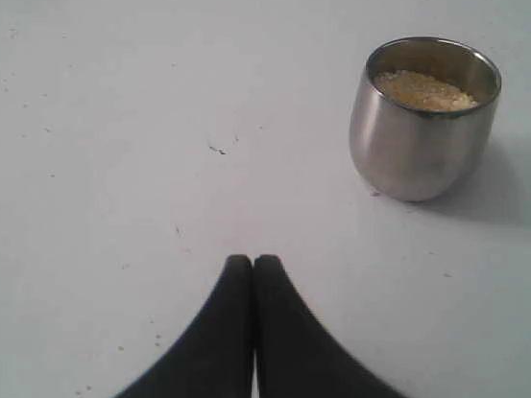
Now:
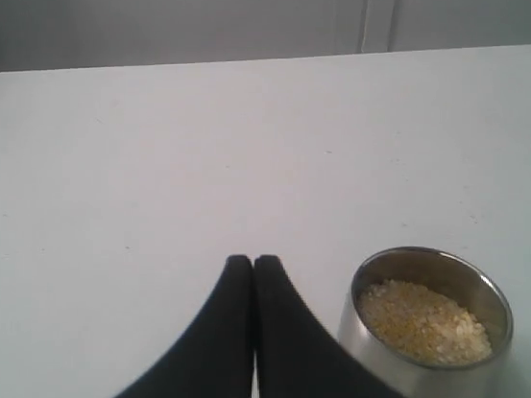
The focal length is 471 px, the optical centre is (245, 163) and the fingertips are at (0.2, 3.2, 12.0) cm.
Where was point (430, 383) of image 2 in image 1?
[427, 132]
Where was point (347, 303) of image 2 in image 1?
[362, 78]
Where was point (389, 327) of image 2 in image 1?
[396, 98]
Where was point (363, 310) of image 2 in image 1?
[376, 84]
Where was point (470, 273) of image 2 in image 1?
[464, 53]
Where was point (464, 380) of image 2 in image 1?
[453, 128]
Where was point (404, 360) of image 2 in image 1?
[406, 108]
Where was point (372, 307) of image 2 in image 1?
[383, 84]
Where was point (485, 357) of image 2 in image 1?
[471, 107]
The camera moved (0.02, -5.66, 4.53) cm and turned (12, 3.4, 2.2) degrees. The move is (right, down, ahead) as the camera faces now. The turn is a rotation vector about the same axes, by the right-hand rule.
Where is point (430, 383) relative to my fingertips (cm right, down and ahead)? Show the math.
In image 1: (427, 132)
Lens distortion: small
Without the rotation = (427, 132) rotated by (-12, -3.4, -2.2) degrees = (397, 224)
Parallax in y = 224 − 383 = -159 px
Pixels from centre = 224 − 163 = 61 px
Depth = (focal length × move down − pixels from centre × move ahead) / parallax = (471 × (-5.66) − 61 × 4.53) / (-159) = (-2665.86 − 276.33) / (-159) = -2942.19 / (-159) = 18.5 cm
Right of the camera = (x − centre x) × depth / focal length = (430 − 245) × 18.5 / 471 = 7.3 cm
Down from the camera = (y − centre y) × depth / focal length = (383 − 163) × 18.5 / 471 = 8.6 cm
From the fingertips = (right, down, depth) − fingertips = (7.3, 8.6, 18.5) − (0.2, 3.2, 12.0) = (7.1, 5.4, 6.5) cm
Between the fingers? no
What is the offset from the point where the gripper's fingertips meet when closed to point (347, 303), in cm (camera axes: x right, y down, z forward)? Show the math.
In image 1: (362, 78)
Lens distortion: small
Without the rotation = (362, 78) rotated by (-12, -3.4, -2.2) degrees = (330, 174)
Parallax in y = 174 − 303 = -129 px
Pixels from centre = 174 − 163 = 11 px
Depth = (focal length × move down − pixels from centre × move ahead) / parallax = (471 × (-5.66) − 11 × 4.53) / (-129) = (-2665.86 − 49.83) / (-129) = -2715.69 / (-129) = 21.1 cm
Right of the camera = (x − centre x) × depth / focal length = (347 − 245) × 21.1 / 471 = 4.6 cm
Down from the camera = (y − centre y) × depth / focal length = (303 − 163) × 21.1 / 471 = 6.3 cm
From the fingertips = (right, down, depth) − fingertips = (4.6, 6.3, 21.1) − (0.2, 3.2, 12.0) = (4.4, 3.1, 9.1) cm
Between the fingers? no
